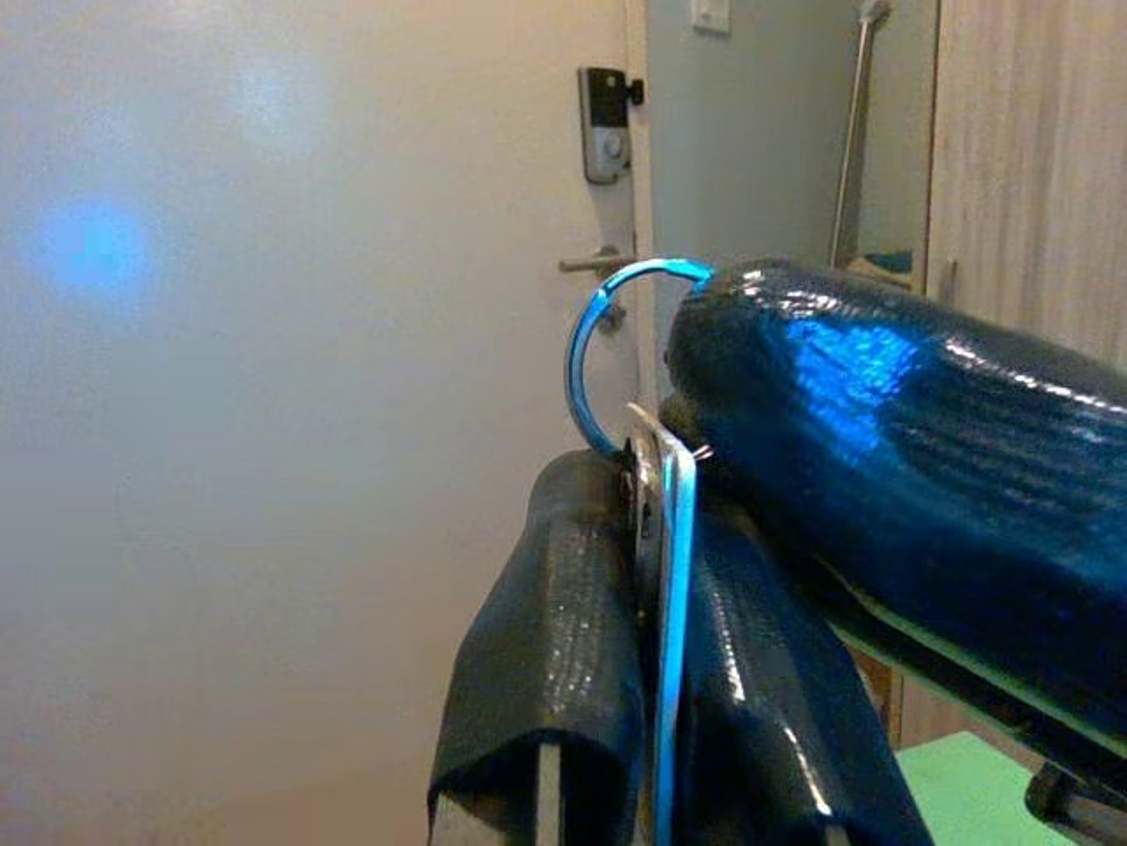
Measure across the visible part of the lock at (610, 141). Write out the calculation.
Actual size ≈ 14.0 cm
Edges: (610, 69), (610, 184)
Size in pixels = 184 − 69 = 115 px
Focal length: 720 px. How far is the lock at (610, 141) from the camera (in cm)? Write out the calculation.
Distance = focal length × actual size / size in pixels = 720 × 14.0 / 115 = 87.7 cm
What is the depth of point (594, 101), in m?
0.892
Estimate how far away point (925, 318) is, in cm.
6.8
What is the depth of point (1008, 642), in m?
0.062
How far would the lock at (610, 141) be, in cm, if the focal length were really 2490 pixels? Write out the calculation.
Distance = focal length × actual size / size in pixels = 2490 × 14.0 / 115 = 303.1 cm
